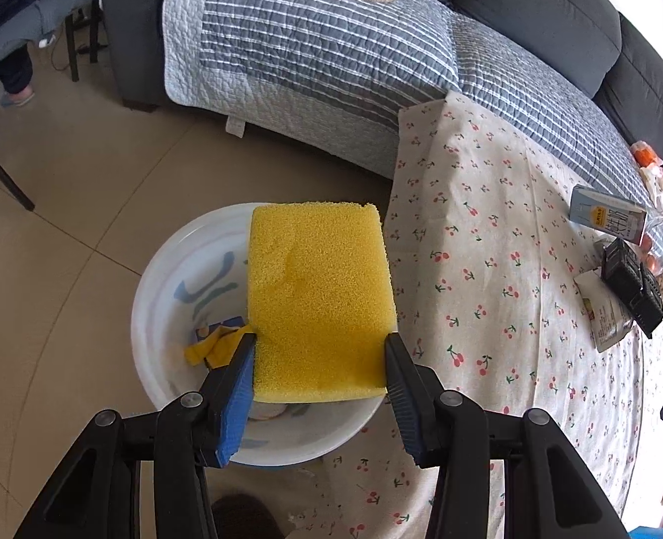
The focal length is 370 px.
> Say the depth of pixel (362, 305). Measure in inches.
4.3 inches or so.
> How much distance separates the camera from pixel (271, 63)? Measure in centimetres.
Approximately 44.1 centimetres.
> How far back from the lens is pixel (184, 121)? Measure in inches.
Maybe 25.8 inches.
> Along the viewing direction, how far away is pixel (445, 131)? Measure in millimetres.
The camera is 336 millimetres from pixel (445, 131).
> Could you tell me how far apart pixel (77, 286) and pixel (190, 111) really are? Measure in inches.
Roughly 20.6 inches in a straight line.
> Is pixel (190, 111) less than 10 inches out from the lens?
No.
